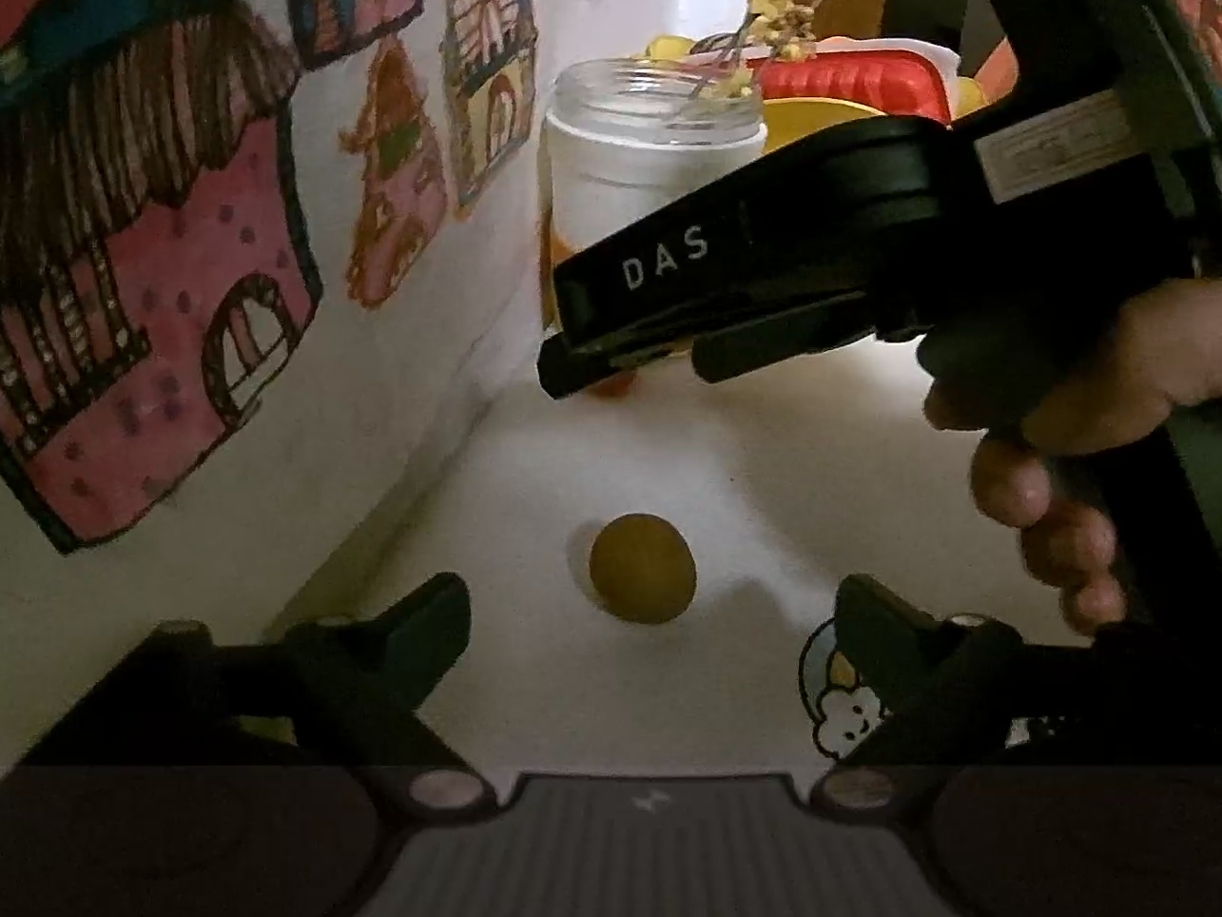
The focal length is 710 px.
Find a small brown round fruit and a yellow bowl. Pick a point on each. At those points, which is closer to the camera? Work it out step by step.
Small brown round fruit: at (638, 562), depth: about 17.5 cm
Yellow bowl: at (781, 120), depth: about 27.9 cm
Depths: 17.5 < 27.9
Answer: small brown round fruit
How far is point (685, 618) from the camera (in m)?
0.187
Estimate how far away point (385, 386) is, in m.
0.161
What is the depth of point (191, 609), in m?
0.106
